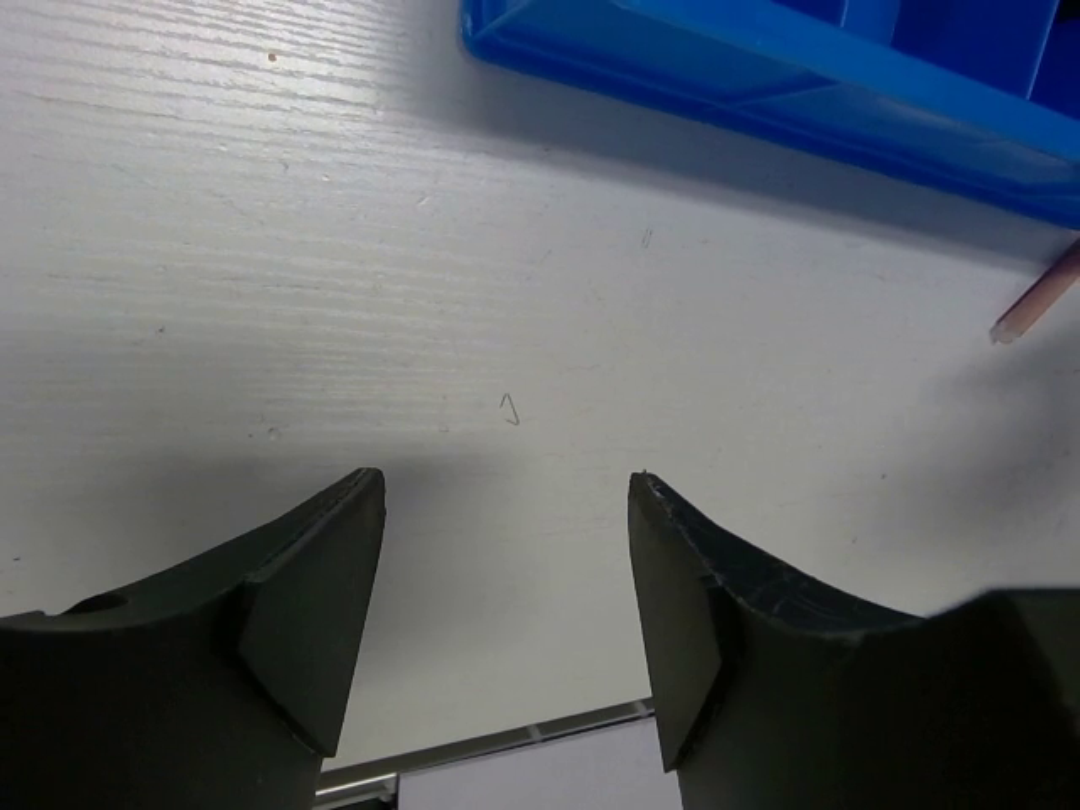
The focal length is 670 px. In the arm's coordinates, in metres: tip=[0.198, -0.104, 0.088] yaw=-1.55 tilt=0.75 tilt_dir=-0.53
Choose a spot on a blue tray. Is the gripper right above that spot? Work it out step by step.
Blue tray: pixel (942, 93)
Going straight down, the gripper lands at: (408, 404)
Error right in the picture ~ 0.114 m
Error up in the picture ~ 0.089 m
Picture right, in the arm's axes = (cos(yaw), sin(yaw)) = (cos(-1.55), sin(-1.55)) = (0.021, -1.000)
Picture up, in the arm's axes = (-sin(yaw), cos(yaw)) = (1.000, 0.021)
Move = error right * picture right + error up * picture up = 0.114 * (0.021, -1.000) + 0.089 * (1.000, 0.021) = (0.091, -0.112) m
Goal = tip + move = (0.198, -0.104) + (0.091, -0.112) = (0.289, -0.216) m
Distance to move = sqrt(0.091**2 + (-0.112)**2) = 0.144 m
Lined up (within 0.02 m)? 0.144 >= 0.02, so no
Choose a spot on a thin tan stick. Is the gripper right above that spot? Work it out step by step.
Thin tan stick: pixel (1052, 286)
Going straight down, the gripper lands at: (408, 404)
Error right in the picture ~ 0.327 m
Error up in the picture ~ 0.028 m
Picture right, in the arm's axes = (cos(yaw), sin(yaw)) = (cos(-1.55), sin(-1.55)) = (0.021, -1.000)
Picture up, in the arm's axes = (-sin(yaw), cos(yaw)) = (1.000, 0.021)
Move = error right * picture right + error up * picture up = 0.327 * (0.021, -1.000) + 0.028 * (1.000, 0.021) = (0.035, -0.326) m
Goal = tip + move = (0.198, -0.104) + (0.035, -0.326) = (0.233, -0.430) m
Distance to move = sqrt(0.035**2 + (-0.326)**2) = 0.328 m
Lined up (within 0.02 m)? 0.328 >= 0.02, so no
